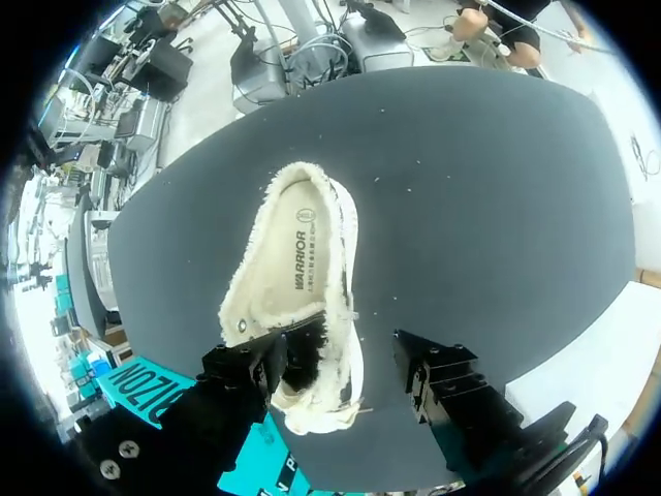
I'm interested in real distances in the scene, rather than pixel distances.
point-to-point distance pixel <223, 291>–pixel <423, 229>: 9.1 in
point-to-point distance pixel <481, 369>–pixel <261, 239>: 10.3 in
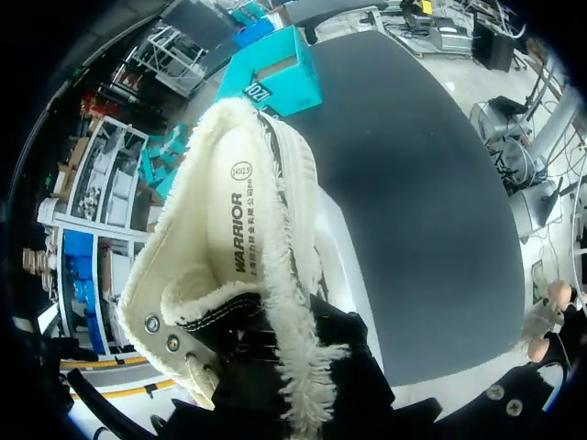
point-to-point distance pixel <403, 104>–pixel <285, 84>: 12.0 in
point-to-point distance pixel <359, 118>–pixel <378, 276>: 14.8 in
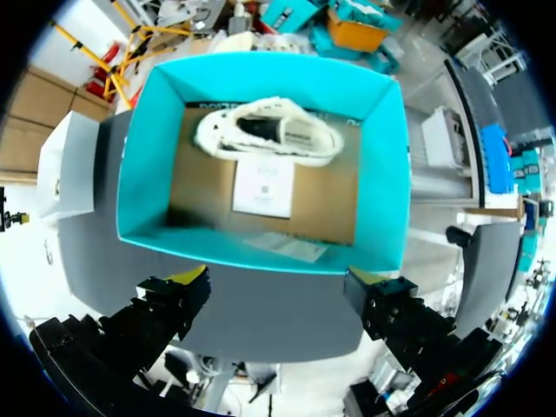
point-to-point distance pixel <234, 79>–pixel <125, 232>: 12.0 in
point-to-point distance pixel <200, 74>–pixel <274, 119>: 6.2 in
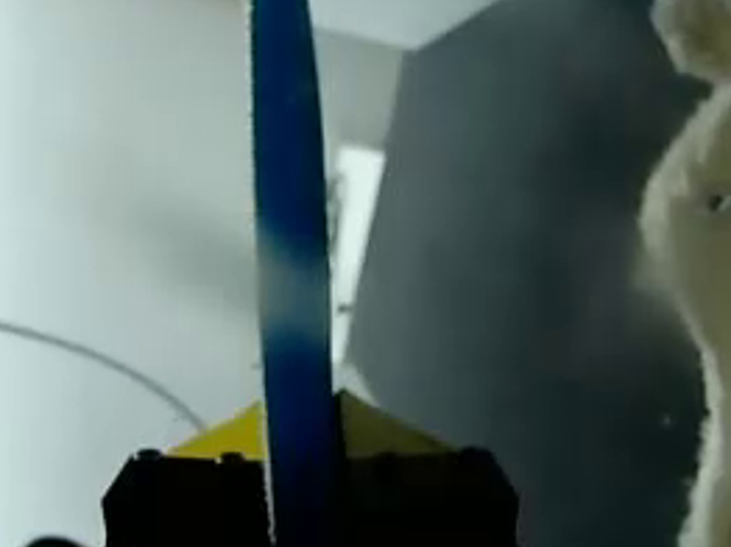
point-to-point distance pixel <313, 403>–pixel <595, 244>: 10.2 in
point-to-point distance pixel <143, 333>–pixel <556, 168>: 53.5 in
